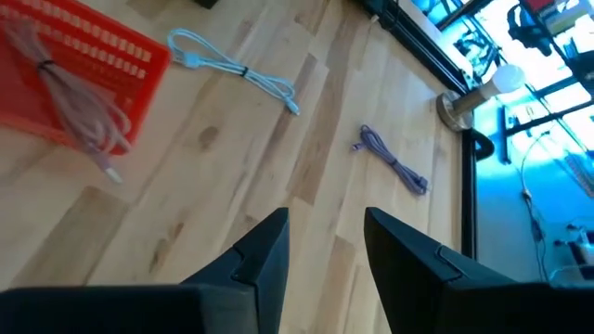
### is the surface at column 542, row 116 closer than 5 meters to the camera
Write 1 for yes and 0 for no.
1

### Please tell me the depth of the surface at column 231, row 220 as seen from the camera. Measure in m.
0.319

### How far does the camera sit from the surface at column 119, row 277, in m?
0.250

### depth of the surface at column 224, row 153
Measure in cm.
33.8

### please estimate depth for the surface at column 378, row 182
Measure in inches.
18.5

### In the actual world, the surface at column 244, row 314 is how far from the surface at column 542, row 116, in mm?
4207

